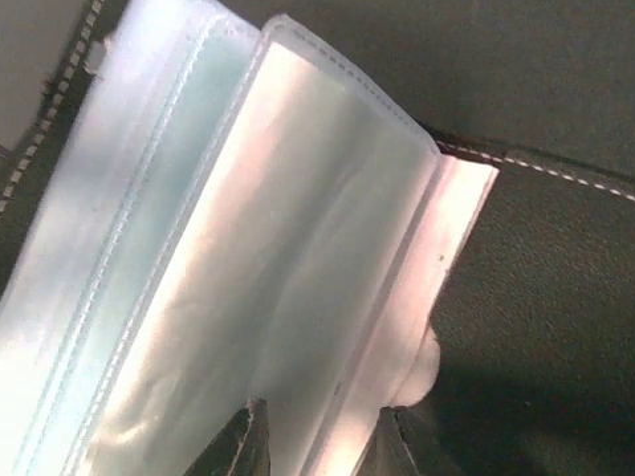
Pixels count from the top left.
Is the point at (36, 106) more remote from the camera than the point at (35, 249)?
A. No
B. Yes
B
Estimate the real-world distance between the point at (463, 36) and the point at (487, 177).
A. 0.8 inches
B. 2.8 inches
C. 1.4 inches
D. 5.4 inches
C
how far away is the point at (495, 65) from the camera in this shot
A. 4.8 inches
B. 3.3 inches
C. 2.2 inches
A
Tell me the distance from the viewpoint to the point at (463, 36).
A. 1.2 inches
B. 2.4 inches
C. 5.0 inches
C
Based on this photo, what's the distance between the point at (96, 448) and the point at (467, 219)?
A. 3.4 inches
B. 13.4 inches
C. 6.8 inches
A
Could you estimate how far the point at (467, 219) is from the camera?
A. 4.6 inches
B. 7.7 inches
A
